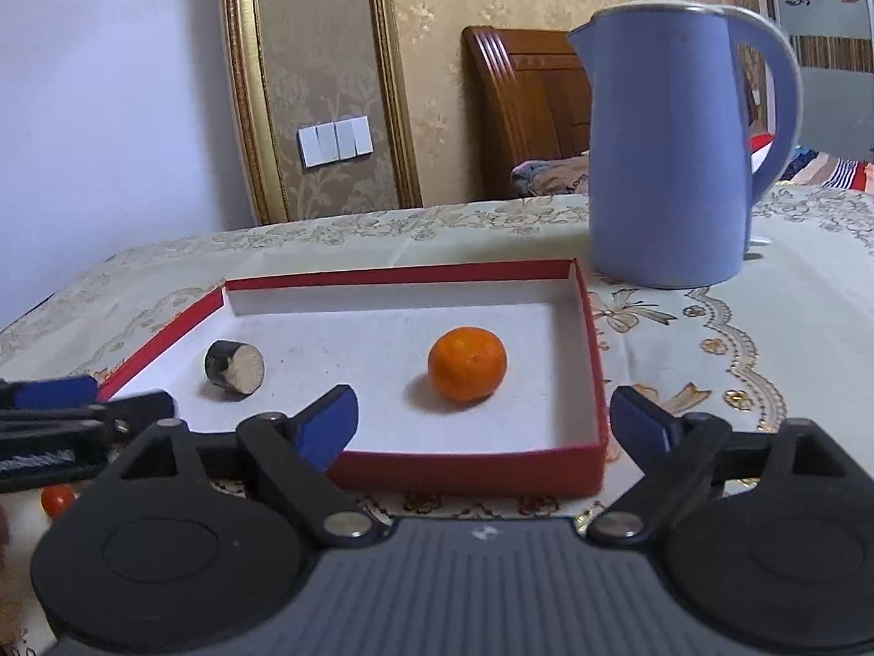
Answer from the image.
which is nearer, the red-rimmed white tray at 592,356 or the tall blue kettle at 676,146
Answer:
the red-rimmed white tray
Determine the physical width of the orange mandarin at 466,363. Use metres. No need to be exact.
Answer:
about 0.04 metres
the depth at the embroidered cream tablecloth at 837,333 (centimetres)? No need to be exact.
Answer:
about 26 centimetres
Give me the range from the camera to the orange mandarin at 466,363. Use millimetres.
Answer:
about 246 millimetres
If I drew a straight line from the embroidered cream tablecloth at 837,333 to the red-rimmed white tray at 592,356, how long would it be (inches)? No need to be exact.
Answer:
about 8 inches
